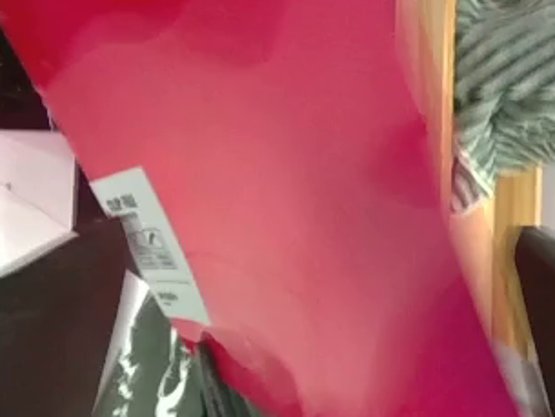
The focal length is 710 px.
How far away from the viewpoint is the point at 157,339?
441 mm

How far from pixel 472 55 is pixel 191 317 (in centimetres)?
39.4

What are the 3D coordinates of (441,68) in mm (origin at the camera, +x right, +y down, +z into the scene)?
(139, -119, 586)

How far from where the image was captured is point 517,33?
1.881 feet

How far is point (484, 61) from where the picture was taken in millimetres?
588

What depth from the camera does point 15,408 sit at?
3.93 inches

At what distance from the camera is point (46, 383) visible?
0.110m

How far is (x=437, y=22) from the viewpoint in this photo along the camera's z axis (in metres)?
0.583

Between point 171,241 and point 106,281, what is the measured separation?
0.142 m

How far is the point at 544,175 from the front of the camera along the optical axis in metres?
0.789

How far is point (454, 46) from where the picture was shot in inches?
23.29

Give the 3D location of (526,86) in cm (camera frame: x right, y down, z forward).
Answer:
(20.8, -10.2, 57.2)

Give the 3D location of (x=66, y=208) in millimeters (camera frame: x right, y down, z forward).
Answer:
(-110, -1, 383)

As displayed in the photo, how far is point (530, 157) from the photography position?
0.686 meters
